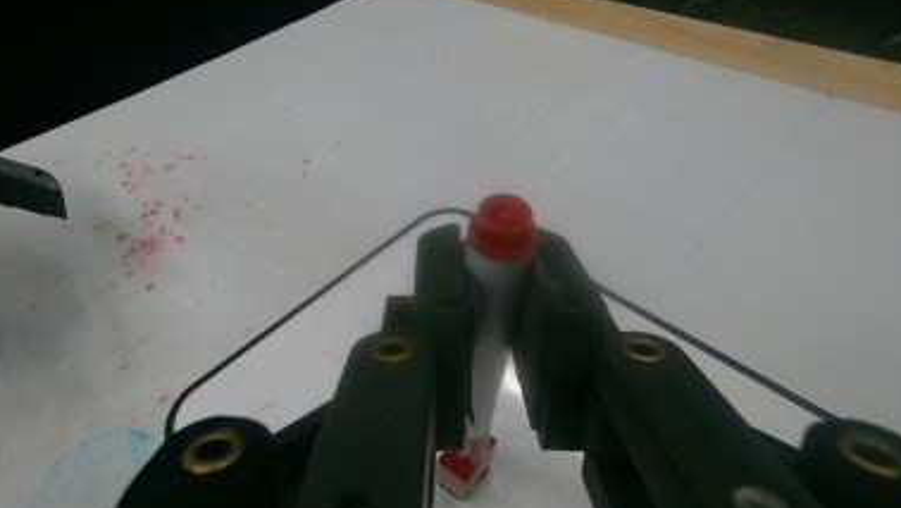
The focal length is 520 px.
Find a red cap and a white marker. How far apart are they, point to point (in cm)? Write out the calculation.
Red cap: pixel (504, 227), depth ≈ 8.7 cm
White marker: pixel (489, 327), depth ≈ 9.6 cm
Gap in the image plane ≈ 1.8 cm
Depth gap = 9.6 − 8.7 = 0.9 cm
Total distance = √(gap in the image plane² + depth gap²) = √(1.8² + 0.9²) = 2.0 cm
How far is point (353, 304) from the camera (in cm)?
22.3
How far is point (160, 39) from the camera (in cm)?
52.8
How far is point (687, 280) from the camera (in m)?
0.216
